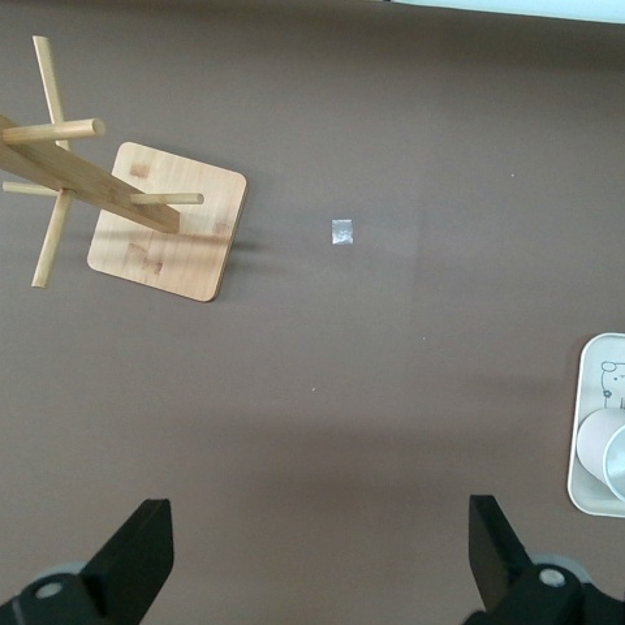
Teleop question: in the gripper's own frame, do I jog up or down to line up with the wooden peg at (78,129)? up
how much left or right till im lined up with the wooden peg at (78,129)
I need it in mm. left: 146 mm
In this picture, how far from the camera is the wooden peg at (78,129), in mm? roughly 282 mm
